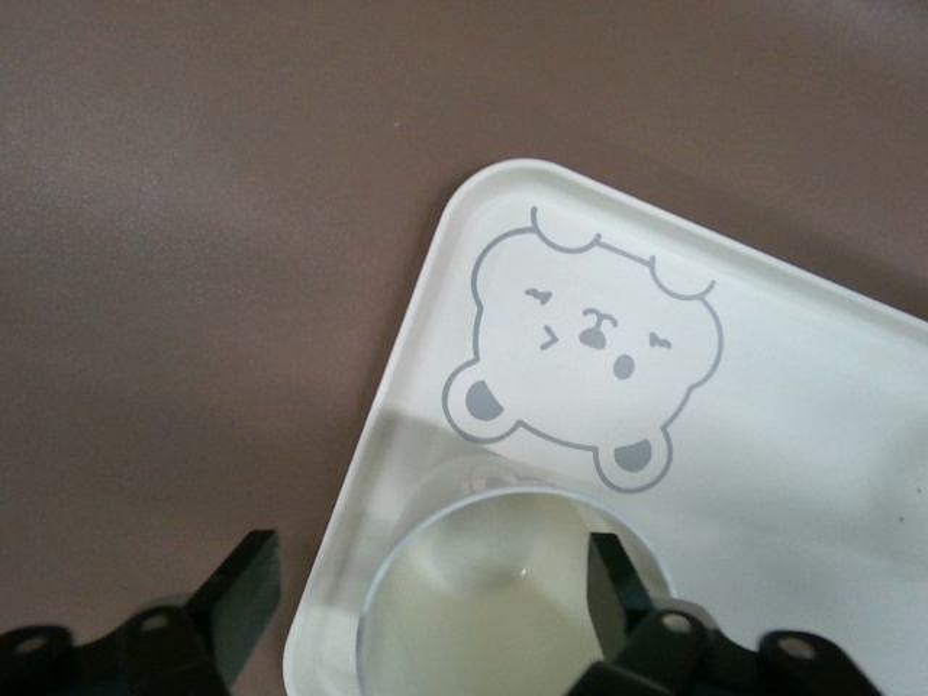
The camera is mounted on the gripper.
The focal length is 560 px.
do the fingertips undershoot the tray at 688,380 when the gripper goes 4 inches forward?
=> No.
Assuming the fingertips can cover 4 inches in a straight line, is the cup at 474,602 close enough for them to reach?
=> Yes.
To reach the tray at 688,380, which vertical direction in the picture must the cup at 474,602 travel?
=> Up.
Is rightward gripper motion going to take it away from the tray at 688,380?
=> No.
